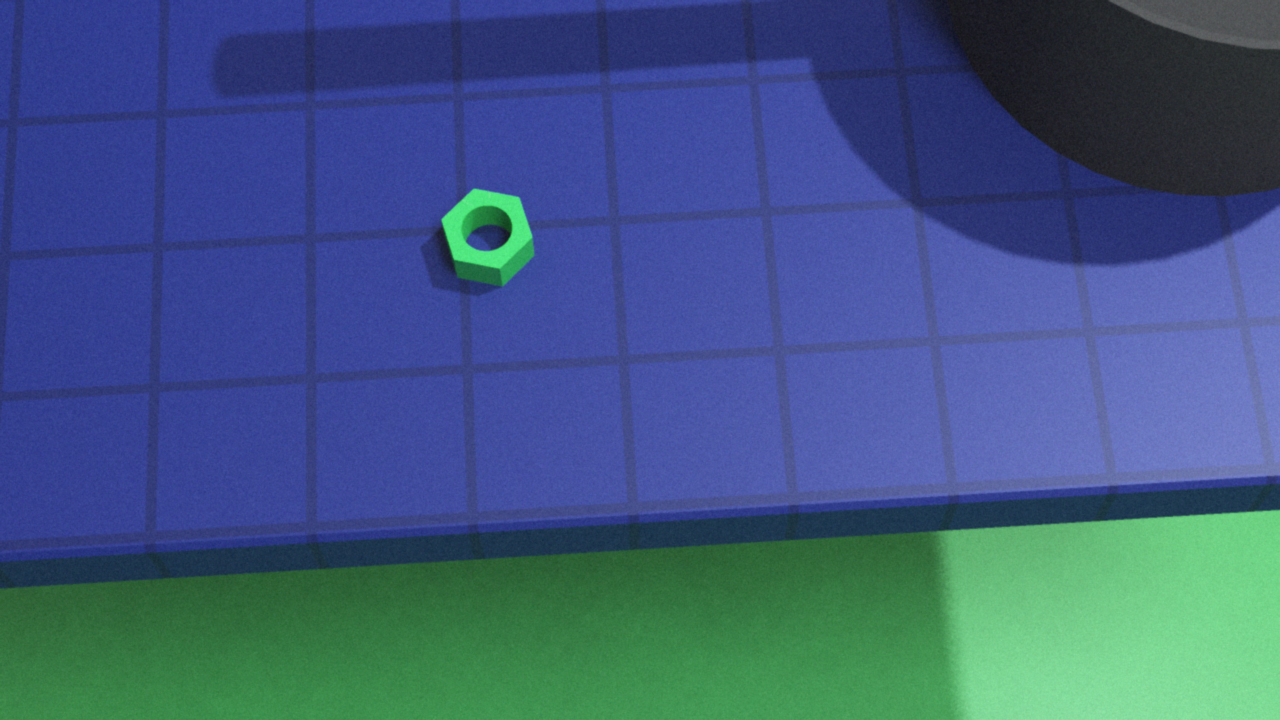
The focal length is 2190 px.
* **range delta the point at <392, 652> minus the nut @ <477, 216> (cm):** 67.7
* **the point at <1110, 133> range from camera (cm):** 69.0
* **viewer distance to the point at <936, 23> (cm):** 73.8
